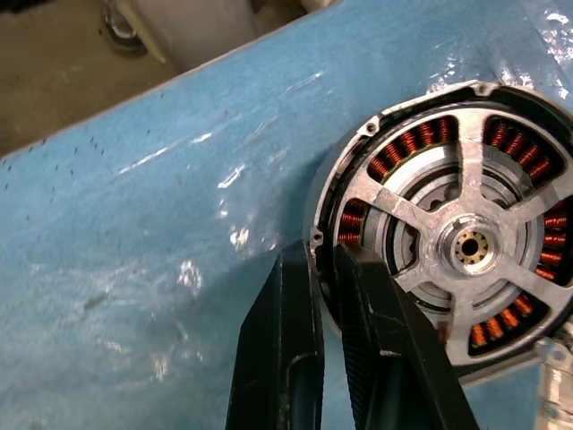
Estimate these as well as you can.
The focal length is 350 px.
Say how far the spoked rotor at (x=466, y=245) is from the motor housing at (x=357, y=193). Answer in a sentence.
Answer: It's about 0.033 metres.
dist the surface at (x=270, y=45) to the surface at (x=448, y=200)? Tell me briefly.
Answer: Straight line: 0.085 metres.
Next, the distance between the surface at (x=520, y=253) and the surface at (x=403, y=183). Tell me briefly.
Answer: Roughly 0.039 metres.
